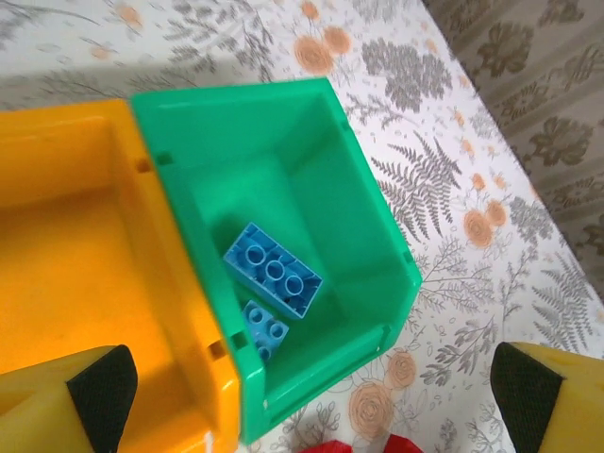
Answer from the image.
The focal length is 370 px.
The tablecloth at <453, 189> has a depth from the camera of 38 centimetres.
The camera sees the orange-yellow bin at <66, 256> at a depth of 21 centimetres.
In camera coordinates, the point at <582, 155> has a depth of 46 centimetres.
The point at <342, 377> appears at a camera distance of 23 centimetres.
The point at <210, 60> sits 29 centimetres from the camera.
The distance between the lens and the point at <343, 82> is 35 centimetres.
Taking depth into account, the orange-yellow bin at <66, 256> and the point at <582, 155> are 56 centimetres apart.
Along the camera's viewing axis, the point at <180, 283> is 16 centimetres out.
